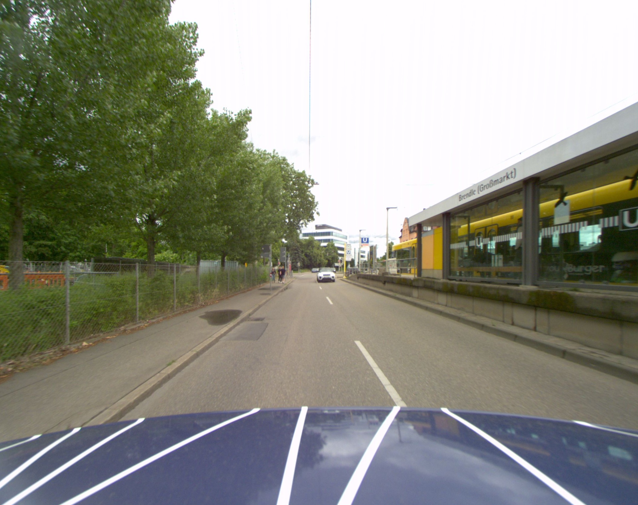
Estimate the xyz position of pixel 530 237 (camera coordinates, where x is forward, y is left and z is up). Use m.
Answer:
(5.98, -4.40, 0.29)

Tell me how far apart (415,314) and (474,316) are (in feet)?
7.12

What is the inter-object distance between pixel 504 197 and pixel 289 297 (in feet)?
38.2

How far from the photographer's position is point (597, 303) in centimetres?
485

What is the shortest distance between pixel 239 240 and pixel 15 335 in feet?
40.7

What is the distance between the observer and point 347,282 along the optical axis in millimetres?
28918

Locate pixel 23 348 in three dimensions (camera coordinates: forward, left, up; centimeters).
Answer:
(404, 476, -153)

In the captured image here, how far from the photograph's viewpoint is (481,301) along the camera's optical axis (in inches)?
283

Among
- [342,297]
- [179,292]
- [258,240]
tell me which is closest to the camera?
[179,292]

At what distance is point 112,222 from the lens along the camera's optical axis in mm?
5738

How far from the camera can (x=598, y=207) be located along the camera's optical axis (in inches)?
284

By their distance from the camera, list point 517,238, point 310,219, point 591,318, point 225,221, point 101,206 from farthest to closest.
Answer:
point 310,219
point 225,221
point 517,238
point 101,206
point 591,318

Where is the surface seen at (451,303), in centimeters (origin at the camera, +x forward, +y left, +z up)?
(894, -424, -167)

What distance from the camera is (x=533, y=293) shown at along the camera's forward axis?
5816 mm

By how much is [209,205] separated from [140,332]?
5.72 meters

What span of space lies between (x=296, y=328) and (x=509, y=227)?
8375mm

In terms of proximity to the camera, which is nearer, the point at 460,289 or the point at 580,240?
the point at 580,240

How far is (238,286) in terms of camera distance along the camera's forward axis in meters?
16.2

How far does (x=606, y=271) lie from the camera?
6.86m

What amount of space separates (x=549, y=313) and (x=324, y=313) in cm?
646

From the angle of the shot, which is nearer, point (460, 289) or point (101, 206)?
point (101, 206)

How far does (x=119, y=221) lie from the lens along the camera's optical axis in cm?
650

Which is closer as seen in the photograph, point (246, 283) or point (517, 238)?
point (517, 238)
